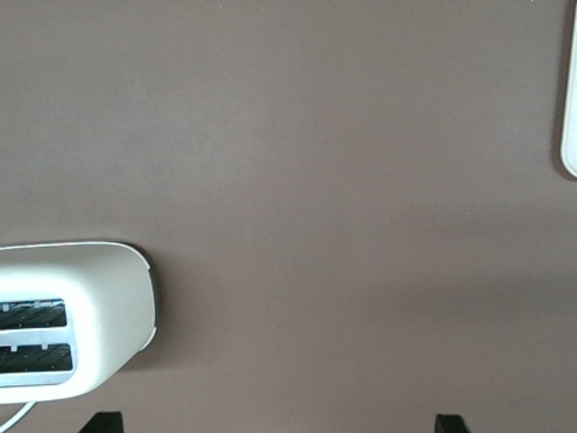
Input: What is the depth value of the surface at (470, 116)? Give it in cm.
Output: 59.2 centimeters
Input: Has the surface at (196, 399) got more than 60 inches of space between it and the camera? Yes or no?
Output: no
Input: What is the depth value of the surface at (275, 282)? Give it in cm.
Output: 61.8 centimeters
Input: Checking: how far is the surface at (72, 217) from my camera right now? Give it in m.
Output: 0.626 meters
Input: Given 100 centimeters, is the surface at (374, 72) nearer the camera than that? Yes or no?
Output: yes
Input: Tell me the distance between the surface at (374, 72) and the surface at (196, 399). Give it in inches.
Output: 17.2 inches
